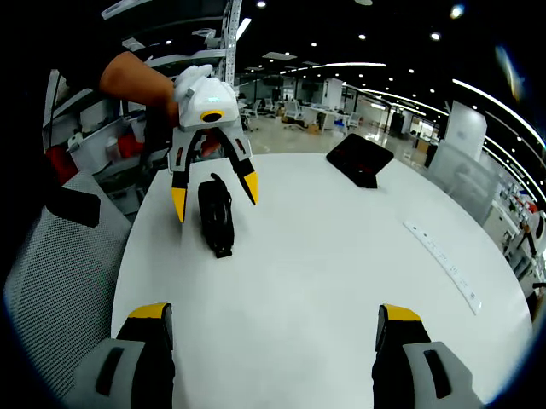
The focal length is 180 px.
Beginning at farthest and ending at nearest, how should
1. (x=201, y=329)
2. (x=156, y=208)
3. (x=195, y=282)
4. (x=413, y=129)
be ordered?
1. (x=413, y=129)
2. (x=156, y=208)
3. (x=195, y=282)
4. (x=201, y=329)

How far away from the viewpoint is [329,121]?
399.3 centimetres

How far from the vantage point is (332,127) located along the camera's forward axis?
161.65 inches

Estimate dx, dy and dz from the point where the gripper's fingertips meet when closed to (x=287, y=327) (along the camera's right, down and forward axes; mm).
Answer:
(11, 64, 52)

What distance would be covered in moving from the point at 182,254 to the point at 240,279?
103mm

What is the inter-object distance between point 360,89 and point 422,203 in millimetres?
6372

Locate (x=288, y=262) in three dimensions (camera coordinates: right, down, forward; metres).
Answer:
(0.020, 0.066, 0.252)

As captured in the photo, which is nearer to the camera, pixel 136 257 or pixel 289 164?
pixel 136 257

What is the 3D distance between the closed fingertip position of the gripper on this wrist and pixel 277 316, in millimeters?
83

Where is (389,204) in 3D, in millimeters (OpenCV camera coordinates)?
(294, -33, 396)

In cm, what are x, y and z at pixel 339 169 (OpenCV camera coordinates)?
(20.6, -14.8, 53.1)

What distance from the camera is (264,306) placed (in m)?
0.198

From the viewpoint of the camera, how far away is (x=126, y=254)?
23.5cm

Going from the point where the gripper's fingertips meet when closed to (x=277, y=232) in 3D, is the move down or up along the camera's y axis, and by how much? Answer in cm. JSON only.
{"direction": "up", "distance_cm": 3.6}

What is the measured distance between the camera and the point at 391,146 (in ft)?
11.671

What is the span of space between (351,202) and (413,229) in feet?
0.538

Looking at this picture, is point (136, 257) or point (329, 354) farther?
point (136, 257)

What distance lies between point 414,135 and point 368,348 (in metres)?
6.187

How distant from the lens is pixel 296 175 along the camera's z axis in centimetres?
47.0

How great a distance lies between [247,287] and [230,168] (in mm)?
374

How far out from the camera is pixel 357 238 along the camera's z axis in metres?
0.297

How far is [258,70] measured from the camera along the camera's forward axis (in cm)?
461.6

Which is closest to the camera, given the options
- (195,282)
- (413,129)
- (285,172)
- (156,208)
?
(195,282)

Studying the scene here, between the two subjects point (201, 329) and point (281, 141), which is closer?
point (201, 329)

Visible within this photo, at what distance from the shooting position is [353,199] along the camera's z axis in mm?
395

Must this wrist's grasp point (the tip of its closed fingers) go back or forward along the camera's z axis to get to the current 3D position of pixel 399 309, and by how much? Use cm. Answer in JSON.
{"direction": "back", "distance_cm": 4.5}

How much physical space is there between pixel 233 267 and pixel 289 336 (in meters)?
0.122
